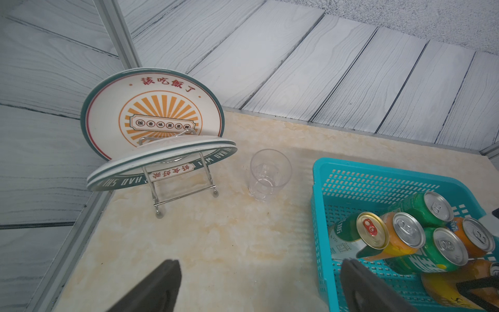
Question: Is the orange can at [408, 239] found on the right side of the jaws from the camera's view?
Answer: yes

Question: Forward gap along the gripper's pointing direction between gripper tips and the orange can at [408, 239]?
Answer: 130 millimetres

